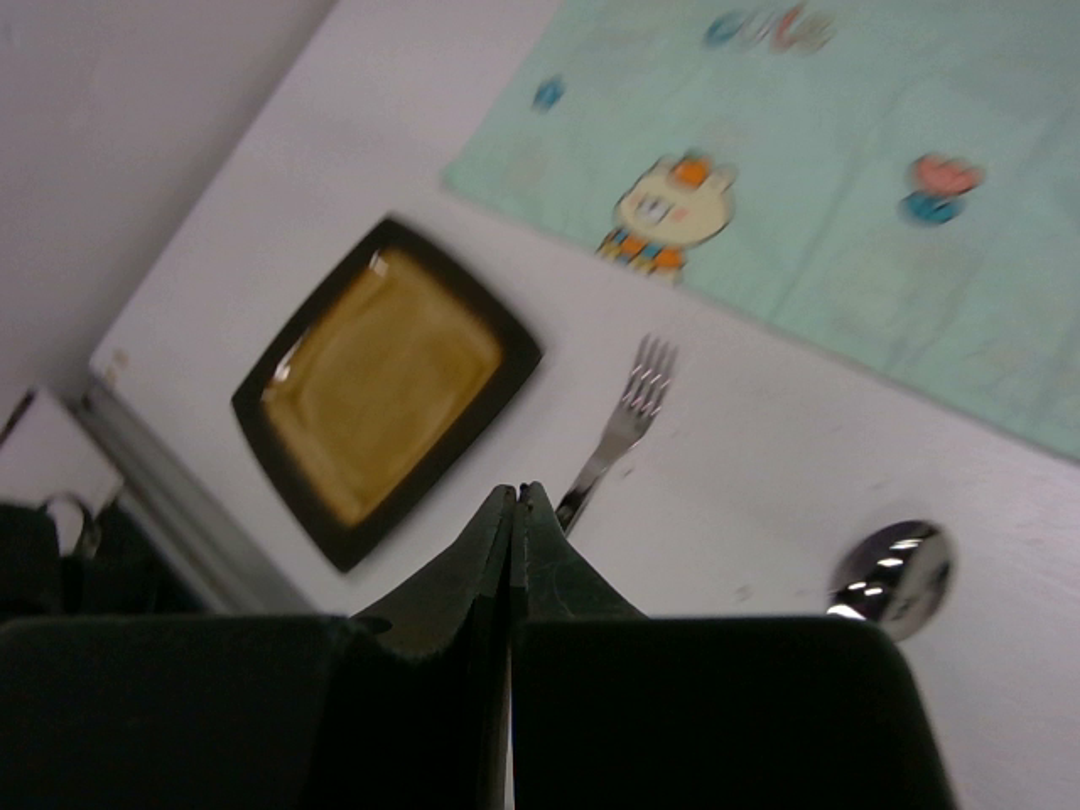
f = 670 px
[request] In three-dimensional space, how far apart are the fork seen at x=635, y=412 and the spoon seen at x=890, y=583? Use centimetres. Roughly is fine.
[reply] 16cm
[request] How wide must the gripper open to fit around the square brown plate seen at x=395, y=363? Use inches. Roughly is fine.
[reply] 8in
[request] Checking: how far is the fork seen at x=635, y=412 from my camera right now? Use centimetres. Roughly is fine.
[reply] 39cm
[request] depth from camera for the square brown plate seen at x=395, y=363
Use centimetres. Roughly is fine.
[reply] 47cm
